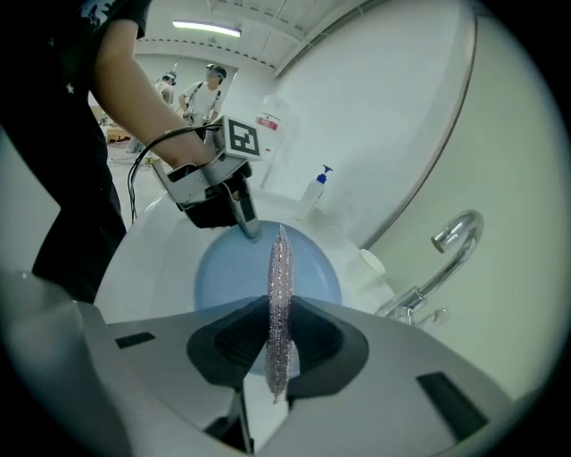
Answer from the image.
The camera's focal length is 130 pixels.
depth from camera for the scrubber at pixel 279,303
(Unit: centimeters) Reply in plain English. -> From where the picture was taken, the scrubber at pixel 279,303 is about 9.8 cm away.
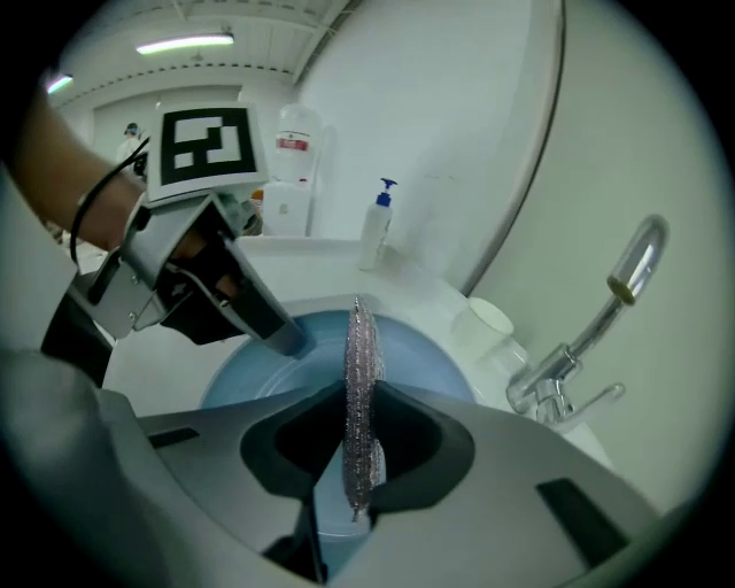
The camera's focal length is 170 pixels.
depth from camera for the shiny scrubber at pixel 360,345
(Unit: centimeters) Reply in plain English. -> From where the picture was taken, the shiny scrubber at pixel 360,345 is about 10.7 cm away.
